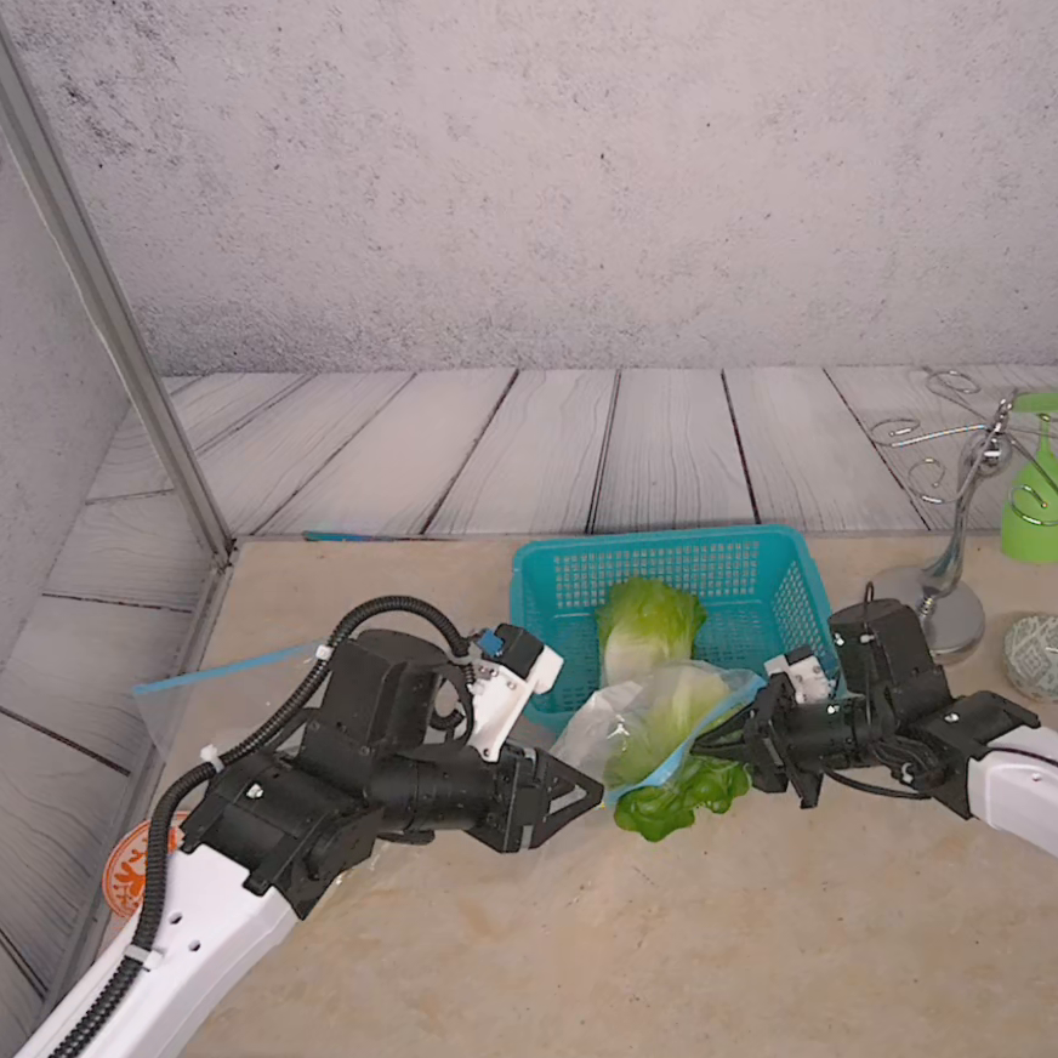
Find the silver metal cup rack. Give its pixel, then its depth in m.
(970, 422), 0.932 m
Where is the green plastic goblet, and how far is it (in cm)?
(1044, 511), 86.8 cm
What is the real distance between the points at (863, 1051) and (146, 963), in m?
0.636
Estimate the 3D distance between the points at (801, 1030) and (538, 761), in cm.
41.4
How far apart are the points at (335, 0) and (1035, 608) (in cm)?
101.3
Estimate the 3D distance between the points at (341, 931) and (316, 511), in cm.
57.7
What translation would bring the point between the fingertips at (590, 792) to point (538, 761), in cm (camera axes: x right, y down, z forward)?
-3.5, -3.5, -6.7
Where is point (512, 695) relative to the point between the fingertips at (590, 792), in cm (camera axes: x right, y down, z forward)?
-5.3, -7.9, -5.9
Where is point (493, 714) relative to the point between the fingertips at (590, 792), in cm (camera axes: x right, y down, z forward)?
-6.6, -6.7, -6.2
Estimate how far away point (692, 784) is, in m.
0.774
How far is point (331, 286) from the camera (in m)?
1.000
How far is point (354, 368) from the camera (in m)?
1.079
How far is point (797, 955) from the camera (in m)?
0.878
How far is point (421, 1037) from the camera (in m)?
0.830
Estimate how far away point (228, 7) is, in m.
0.802
